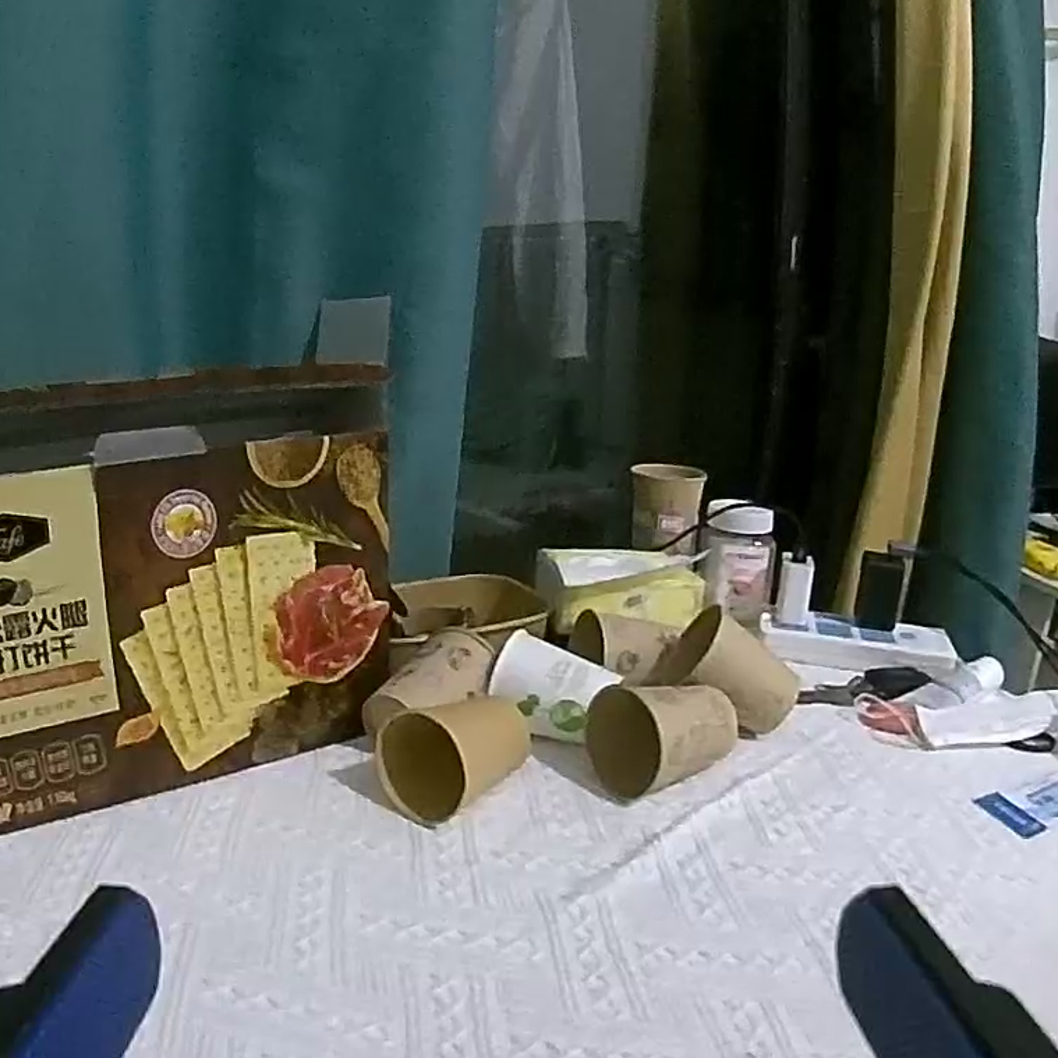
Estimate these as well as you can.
**Photographed from the same distance, which would take up fewer pixels in the image, the cracker box near column 137, row 584 or the brown paper cup near column 647, row 735?**
the brown paper cup

**If someone blew on the cracker box near column 137, row 584 from the side facing the middle of the photo, which way would it drift in the image, right or left?**
left

**Would lifting the cracker box near column 137, row 584 straight up in the picture leave it on the left side of the image?**
yes

**Is the arm more likely to bump nearby things while moving the cracker box near column 137, row 584 than while moving the brown paper cup near column 647, row 735?**
yes

